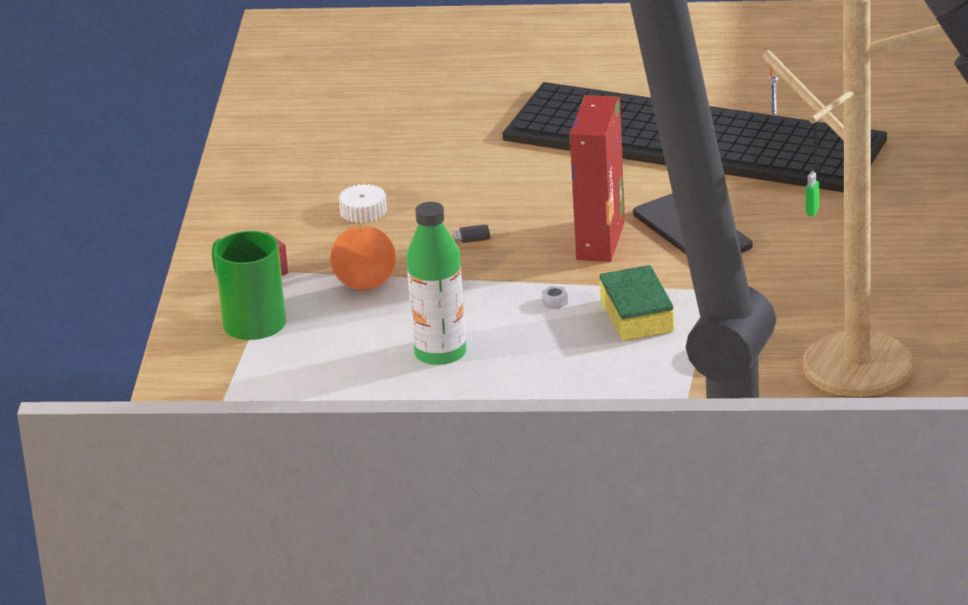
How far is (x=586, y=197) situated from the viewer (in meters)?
3.927

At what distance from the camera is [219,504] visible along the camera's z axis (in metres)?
3.339

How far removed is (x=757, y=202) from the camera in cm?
405.9

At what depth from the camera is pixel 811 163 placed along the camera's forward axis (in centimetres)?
409.5

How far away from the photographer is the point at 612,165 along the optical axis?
3.938 m

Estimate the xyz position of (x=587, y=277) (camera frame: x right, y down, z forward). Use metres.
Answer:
(0.115, -0.027, 3.941)

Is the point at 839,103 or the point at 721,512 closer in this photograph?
the point at 721,512

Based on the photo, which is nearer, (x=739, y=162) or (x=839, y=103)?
(x=839, y=103)

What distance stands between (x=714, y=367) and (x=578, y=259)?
0.466m

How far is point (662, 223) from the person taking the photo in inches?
158.06

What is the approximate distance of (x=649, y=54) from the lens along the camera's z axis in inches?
133.48

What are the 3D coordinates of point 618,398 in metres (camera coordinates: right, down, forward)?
(0.142, 0.101, 3.732)

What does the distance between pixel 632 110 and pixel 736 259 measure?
0.754m

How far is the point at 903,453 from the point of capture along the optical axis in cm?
324.8

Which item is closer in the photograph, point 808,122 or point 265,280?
point 265,280

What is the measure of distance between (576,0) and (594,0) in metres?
0.030

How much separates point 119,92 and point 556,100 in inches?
71.04
